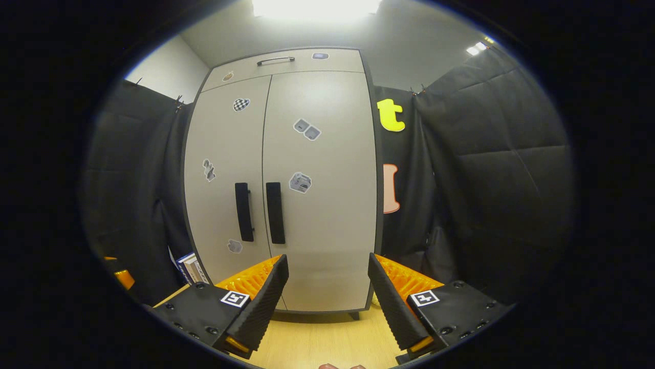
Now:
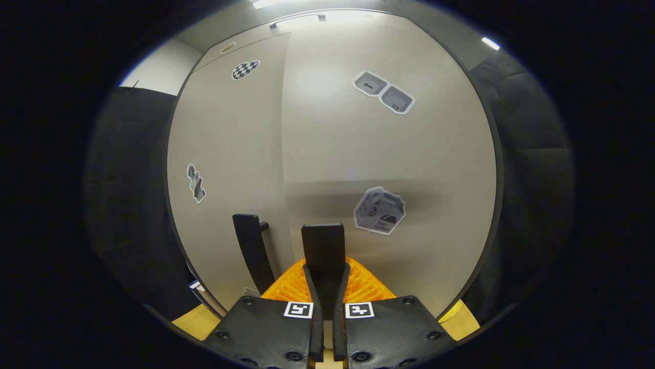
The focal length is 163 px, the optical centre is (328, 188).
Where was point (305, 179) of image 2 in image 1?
[269, 169]
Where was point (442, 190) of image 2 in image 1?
[332, 175]
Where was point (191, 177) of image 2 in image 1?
[205, 166]
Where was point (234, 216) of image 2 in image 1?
[236, 184]
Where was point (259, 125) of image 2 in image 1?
[249, 143]
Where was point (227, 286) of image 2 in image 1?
[216, 241]
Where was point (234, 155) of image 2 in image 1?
[235, 157]
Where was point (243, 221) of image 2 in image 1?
[240, 186]
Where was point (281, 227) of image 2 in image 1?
[256, 192]
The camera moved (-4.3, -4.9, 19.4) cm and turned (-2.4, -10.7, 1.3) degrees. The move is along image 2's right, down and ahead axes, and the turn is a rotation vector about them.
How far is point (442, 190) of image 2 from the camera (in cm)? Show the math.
Match in image 1: (332, 175)
Lens distortion: too large to triangulate
Depth ≈ 13.2 cm
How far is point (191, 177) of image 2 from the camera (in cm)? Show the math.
Match in image 1: (205, 166)
Lens distortion: too large to triangulate
Depth ≈ 17.7 cm
